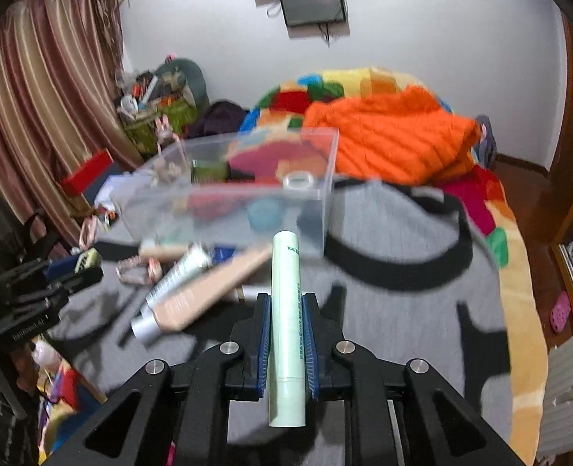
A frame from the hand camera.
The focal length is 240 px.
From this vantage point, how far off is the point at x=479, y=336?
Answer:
Approx. 5.2 inches.
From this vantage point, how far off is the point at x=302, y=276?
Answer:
Approx. 8.2 inches.
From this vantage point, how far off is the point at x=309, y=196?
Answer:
Approx. 7.2 inches.
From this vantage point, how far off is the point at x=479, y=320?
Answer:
Approx. 5.6 inches.
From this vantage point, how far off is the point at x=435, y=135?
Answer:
Approx. 16.5 inches.
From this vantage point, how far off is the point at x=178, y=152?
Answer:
Approx. 13.8 inches.
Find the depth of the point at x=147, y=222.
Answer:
Approx. 9.8 inches.
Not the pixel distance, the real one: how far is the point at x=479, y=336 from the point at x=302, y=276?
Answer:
Approx. 6.5 inches.
